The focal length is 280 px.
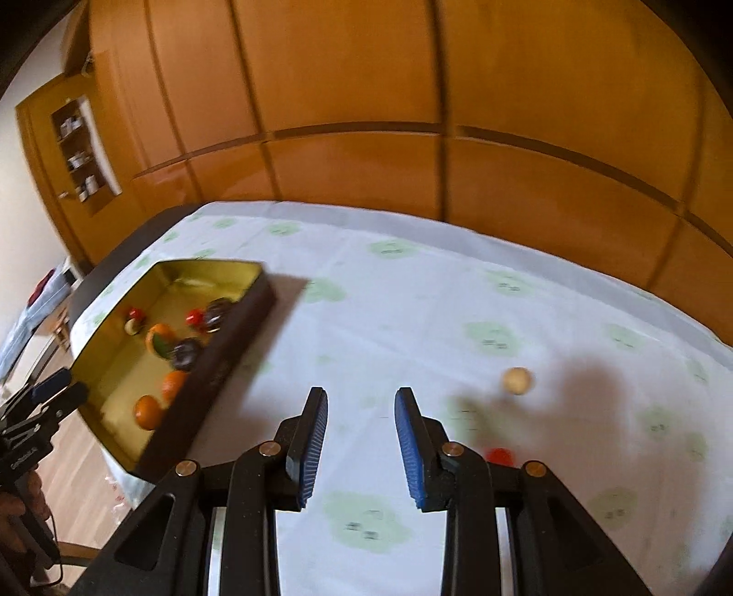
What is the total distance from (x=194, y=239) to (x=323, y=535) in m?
0.607

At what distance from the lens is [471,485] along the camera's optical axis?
0.198ft

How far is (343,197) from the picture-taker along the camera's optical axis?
503 millimetres

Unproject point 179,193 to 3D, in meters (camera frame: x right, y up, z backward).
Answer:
(-0.659, 0.460, -0.796)

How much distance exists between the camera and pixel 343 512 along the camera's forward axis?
0.182m

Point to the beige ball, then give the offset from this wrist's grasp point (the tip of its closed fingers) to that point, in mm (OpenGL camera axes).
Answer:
(516, 379), offset (139, -17, -92)

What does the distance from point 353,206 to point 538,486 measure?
52.6 centimetres

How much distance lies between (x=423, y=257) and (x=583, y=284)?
0.786 feet

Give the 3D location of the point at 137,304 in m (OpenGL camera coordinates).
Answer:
(-0.382, 0.027, -0.372)

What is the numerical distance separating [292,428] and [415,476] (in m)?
0.043

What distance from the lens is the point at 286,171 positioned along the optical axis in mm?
520

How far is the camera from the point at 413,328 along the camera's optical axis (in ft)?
0.966

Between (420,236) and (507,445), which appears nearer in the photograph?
(507,445)

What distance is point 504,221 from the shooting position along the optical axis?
374 mm

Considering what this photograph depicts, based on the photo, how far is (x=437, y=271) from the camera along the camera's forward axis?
347 millimetres

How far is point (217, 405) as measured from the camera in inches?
9.99

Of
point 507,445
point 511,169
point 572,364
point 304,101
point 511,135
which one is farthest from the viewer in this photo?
point 304,101

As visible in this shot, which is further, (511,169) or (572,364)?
(511,169)

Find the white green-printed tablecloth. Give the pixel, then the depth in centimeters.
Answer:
(412,321), 30.0 centimeters
